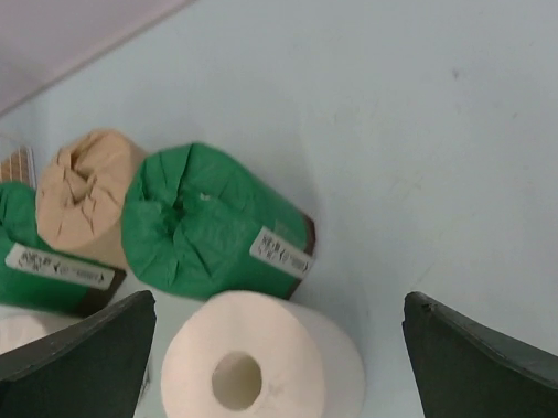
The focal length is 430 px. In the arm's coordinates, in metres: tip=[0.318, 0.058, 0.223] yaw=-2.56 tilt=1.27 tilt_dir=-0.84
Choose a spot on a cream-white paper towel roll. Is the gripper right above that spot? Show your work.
Cream-white paper towel roll: at (261, 376)
Where the gripper would land: (395, 356)
Error right in the image ≈ -0.057 m
Error up in the image ≈ -0.018 m
Image right, in the arm's axes = (cos(yaw), sin(yaw)) = (cos(-2.56), sin(-2.56)) = (-0.836, -0.549)
Image up, in the arm's axes = (-sin(yaw), cos(yaw)) = (0.549, -0.836)
Move = error right * image right + error up * image up = -0.057 * (-0.836, -0.549) + (-0.018) * (0.549, -0.836) = (0.038, 0.046) m
Target = tip + move = (0.318, 0.058) + (0.038, 0.046) = (0.356, 0.104) m
Distance to move = sqrt(0.038^2 + 0.046^2) = 0.060 m
Lined up (within 0.02 m)? 0.060 >= 0.02, so no
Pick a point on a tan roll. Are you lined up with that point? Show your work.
Tan roll: at (85, 182)
Where the gripper would land: (395, 356)
Error right in the image ≈ -0.207 m
Error up in the image ≈ 0.135 m
Image right, in the arm's axes = (cos(yaw), sin(yaw)) = (cos(-2.56), sin(-2.56)) = (-0.836, -0.549)
Image up, in the arm's axes = (-sin(yaw), cos(yaw)) = (0.549, -0.836)
Move = error right * image right + error up * image up = -0.207 * (-0.836, -0.549) + 0.135 * (0.549, -0.836) = (0.247, 0.001) m
Target = tip + move = (0.318, 0.058) + (0.247, 0.001) = (0.565, 0.059) m
Distance to move = sqrt(0.247^2 + 0.001^2) = 0.247 m
Lined up (within 0.02 m)? 0.247 >= 0.02, so no
